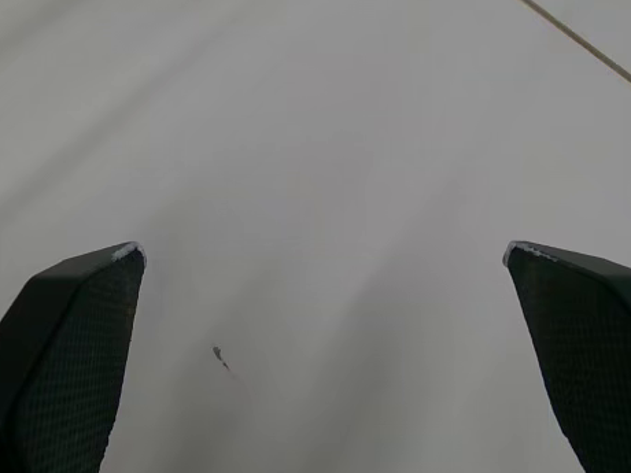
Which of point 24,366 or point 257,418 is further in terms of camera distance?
point 257,418

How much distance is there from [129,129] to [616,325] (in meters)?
0.145

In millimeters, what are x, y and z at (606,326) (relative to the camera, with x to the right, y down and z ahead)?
(39, 12, 74)

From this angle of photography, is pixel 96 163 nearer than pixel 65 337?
No

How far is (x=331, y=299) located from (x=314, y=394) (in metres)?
0.027

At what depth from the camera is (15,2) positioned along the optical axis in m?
0.180

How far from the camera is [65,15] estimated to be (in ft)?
0.597

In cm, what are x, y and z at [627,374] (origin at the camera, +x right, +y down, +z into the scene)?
(3.9, 1.7, 7.0)

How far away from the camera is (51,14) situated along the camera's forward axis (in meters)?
0.181

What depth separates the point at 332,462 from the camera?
0.434 feet

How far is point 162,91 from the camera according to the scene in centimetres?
17.6

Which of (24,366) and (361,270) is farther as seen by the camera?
(361,270)

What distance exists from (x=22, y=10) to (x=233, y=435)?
160 millimetres

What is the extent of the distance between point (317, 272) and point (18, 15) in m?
0.138

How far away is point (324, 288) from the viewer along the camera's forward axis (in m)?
0.154

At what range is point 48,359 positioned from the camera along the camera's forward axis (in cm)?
6.1

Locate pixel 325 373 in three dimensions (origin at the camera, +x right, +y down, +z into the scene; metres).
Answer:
(0.003, 0.036, 0.143)

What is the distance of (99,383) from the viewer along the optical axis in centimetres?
7.7

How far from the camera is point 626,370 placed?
7.1 cm

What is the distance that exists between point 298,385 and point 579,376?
7.4cm

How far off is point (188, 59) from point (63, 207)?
6.8cm
